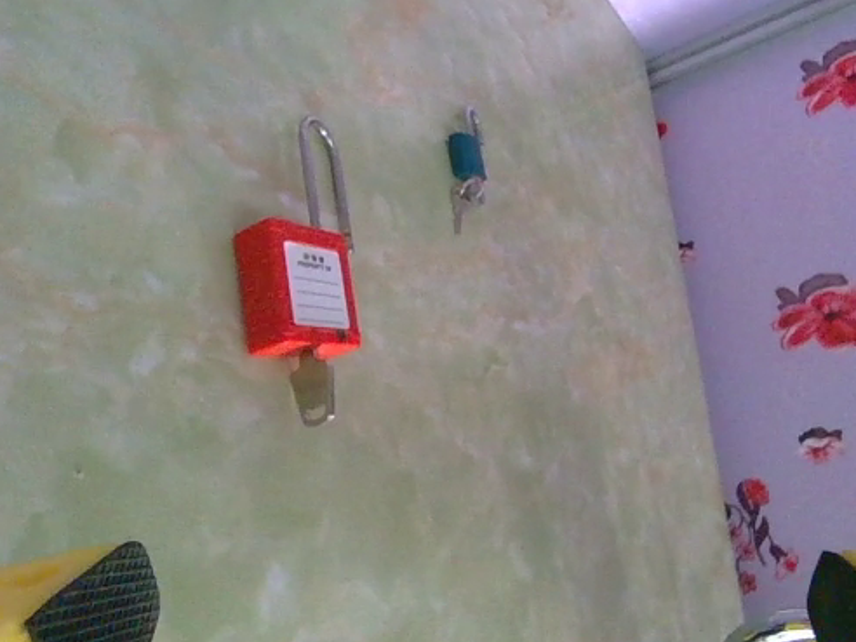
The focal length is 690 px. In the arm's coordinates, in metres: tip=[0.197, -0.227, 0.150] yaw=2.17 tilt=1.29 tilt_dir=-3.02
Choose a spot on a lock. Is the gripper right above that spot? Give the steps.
Lock: pixel (296, 286)
Where the gripper would land: (4, 599)
Error right in the image ≈ 0.049 m
Error up in the image ≈ 0.107 m
Image right, in the arm's axes = (cos(yaw), sin(yaw)) = (cos(2.17), sin(2.17)) = (-0.564, 0.826)
Image up, in the arm's axes = (-sin(yaw), cos(yaw)) = (-0.826, -0.564)
Move = error right × image right + error up × image up = 0.049 × (-0.564, 0.826) + 0.107 × (-0.826, -0.564) = (-0.116, -0.020) m
New position = tip + move = (0.197, -0.227) + (-0.116, -0.020) = (0.081, -0.247) m
Distance to move = √((-0.116)² + (-0.020)²) = 0.118 m
Lined up (within 0.02 m)? 0.118 ≥ 0.02, so no
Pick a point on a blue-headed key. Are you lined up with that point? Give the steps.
Blue-headed key: pixel (467, 167)
Where the gripper would land: (4, 599)
Error right in the image ≈ 0.157 m
Error up in the image ≈ 0.248 m
Image right, in the arm's axes = (cos(yaw), sin(yaw)) = (cos(2.17), sin(2.17)) = (-0.564, 0.826)
Image up, in the arm's axes = (-sin(yaw), cos(yaw)) = (-0.826, -0.564)
Move = error right × image right + error up × image up = 0.157 × (-0.564, 0.826) + 0.248 × (-0.826, -0.564) = (-0.293, -0.010) m
New position = tip + move = (0.197, -0.227) + (-0.293, -0.010) = (-0.096, -0.237) m
Distance to move = √((-0.293)² + (-0.010)²) = 0.293 m
Lined up (within 0.02 m)? 0.293 ≥ 0.02, so no
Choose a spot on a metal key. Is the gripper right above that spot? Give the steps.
Metal key: pixel (314, 388)
Where the gripper would land: (4, 599)
Error right in the image ≈ 0.073 m
Error up in the image ≈ 0.080 m
Image right, in the arm's axes = (cos(yaw), sin(yaw)) = (cos(2.17), sin(2.17)) = (-0.564, 0.826)
Image up, in the arm's axes = (-sin(yaw), cos(yaw)) = (-0.826, -0.564)
Move = error right × image right + error up × image up = 0.073 × (-0.564, 0.826) + 0.080 × (-0.826, -0.564) = (-0.107, 0.015) m
New position = tip + move = (0.197, -0.227) + (-0.107, 0.015) = (0.090, -0.212) m
Distance to move = √((-0.107)² + 0.015²) = 0.108 m
Lined up (within 0.02 m)? 0.108 ≥ 0.02, so no
